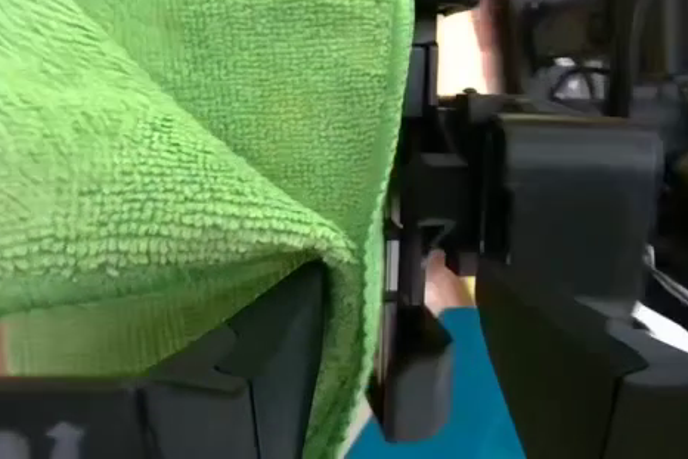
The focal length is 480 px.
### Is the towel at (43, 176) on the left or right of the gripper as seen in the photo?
left

